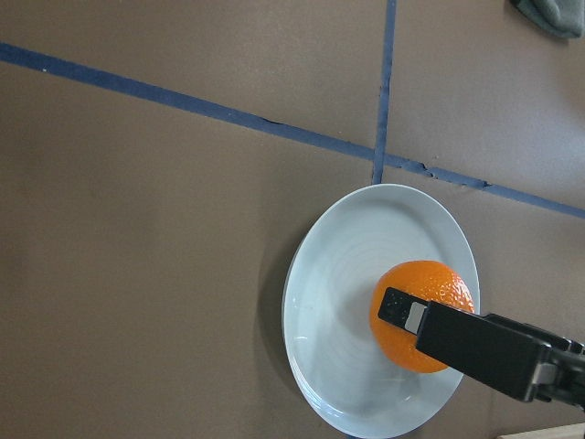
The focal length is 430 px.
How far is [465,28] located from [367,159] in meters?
0.176

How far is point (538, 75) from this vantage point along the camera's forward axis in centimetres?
44.7

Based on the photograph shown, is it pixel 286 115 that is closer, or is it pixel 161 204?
pixel 161 204

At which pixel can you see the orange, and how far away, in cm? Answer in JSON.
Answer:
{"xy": [439, 279], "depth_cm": 29.7}

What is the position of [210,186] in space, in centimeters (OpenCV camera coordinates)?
(-5.3, -2.3, 27.5)

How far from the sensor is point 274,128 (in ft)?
0.978

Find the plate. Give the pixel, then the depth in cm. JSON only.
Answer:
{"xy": [343, 320], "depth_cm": 31.7}

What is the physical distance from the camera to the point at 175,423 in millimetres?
261

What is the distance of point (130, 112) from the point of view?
253 millimetres

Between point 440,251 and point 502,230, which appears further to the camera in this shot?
point 502,230

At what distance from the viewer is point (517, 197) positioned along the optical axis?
1.390 feet

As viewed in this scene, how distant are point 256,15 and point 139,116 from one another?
111mm

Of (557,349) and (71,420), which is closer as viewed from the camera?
(557,349)

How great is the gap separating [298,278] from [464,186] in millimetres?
193

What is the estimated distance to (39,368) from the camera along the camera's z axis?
228 millimetres

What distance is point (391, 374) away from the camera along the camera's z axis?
0.337 m

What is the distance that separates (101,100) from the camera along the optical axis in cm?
24.6

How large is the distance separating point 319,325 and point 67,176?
18.9cm

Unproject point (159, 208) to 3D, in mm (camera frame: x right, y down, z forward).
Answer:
(-81, -9, 260)
